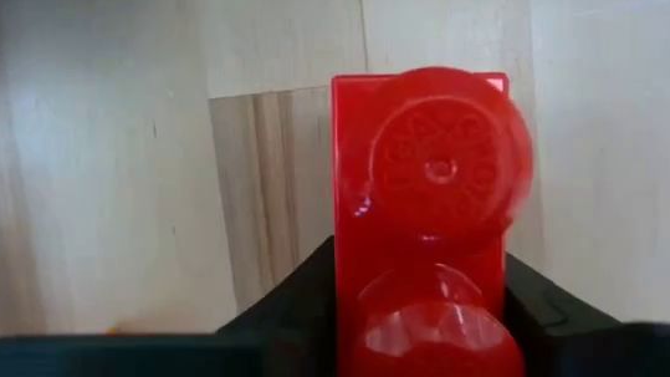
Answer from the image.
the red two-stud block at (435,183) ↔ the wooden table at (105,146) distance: 0.092 meters
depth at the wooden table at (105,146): 0.110 meters
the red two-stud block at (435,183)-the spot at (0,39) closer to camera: the red two-stud block at (435,183)
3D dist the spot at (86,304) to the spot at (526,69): 0.137 meters
